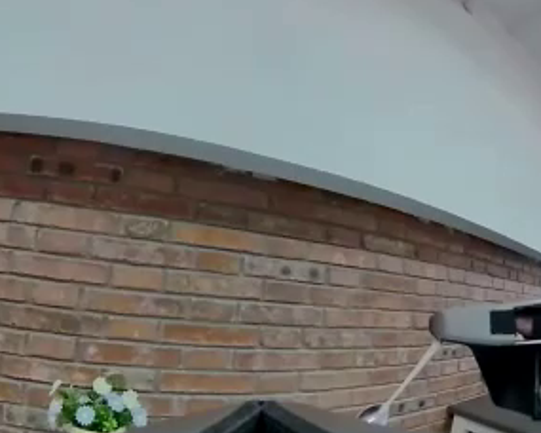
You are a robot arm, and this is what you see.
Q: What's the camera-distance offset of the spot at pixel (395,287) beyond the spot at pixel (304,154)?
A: 20.0 centimetres
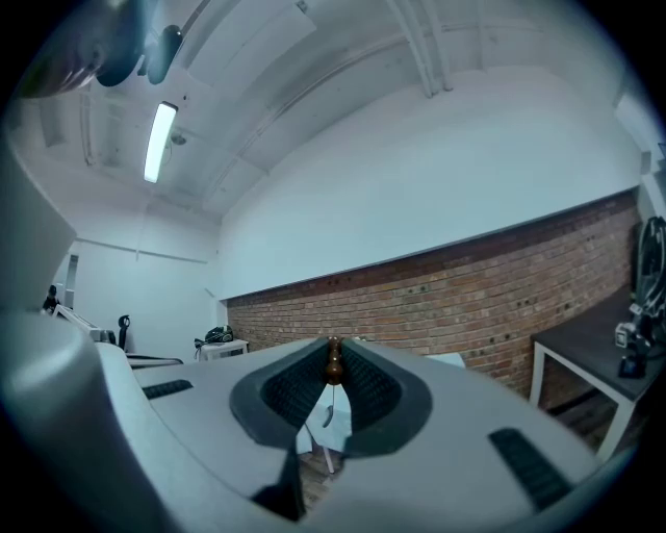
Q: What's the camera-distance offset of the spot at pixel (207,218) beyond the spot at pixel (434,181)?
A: 185.3 centimetres
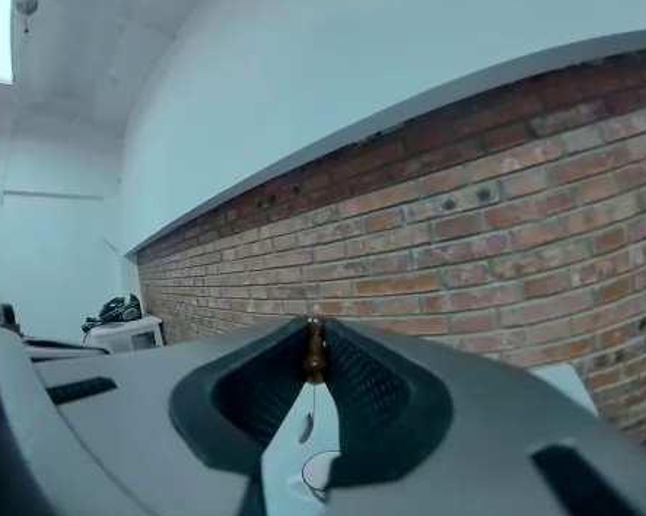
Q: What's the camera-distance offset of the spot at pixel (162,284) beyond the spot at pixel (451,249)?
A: 110.1 centimetres
